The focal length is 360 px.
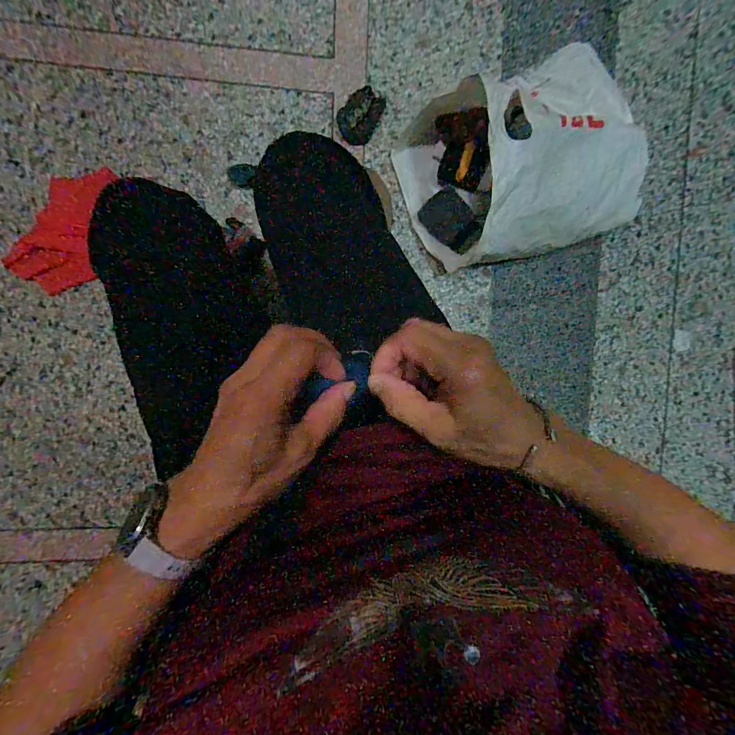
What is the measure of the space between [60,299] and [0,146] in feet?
0.977

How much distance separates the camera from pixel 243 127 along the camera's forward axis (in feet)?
2.395

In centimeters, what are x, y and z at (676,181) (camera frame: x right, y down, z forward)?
(69.6, -42.0, 82.0)

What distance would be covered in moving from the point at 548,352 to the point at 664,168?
19.11 inches

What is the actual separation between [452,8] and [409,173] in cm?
34.3

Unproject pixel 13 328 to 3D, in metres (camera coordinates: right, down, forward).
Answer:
(-0.701, -0.078, 0.721)

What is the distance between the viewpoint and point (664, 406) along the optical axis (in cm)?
87.0

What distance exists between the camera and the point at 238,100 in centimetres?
72.5

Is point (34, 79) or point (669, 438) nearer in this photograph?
point (34, 79)

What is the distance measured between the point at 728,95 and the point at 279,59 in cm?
98.2

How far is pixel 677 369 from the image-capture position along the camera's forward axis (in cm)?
86.6

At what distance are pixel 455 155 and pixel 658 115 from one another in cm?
50.6

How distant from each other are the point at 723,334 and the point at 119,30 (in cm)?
144.7

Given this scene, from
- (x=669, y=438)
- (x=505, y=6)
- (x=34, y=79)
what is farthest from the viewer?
(x=669, y=438)

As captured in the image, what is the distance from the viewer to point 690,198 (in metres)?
0.834

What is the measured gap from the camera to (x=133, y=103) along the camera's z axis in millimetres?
708

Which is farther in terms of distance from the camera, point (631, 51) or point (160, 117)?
point (631, 51)

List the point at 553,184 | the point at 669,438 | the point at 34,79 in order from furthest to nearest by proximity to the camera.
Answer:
the point at 669,438, the point at 34,79, the point at 553,184

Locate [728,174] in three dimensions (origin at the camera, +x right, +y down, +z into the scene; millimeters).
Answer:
(838, -447, 845)

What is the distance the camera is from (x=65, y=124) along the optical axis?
0.700m

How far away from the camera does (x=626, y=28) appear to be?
0.780 meters

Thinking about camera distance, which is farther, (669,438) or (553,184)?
(669,438)

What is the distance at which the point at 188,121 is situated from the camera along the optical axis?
0.724 meters
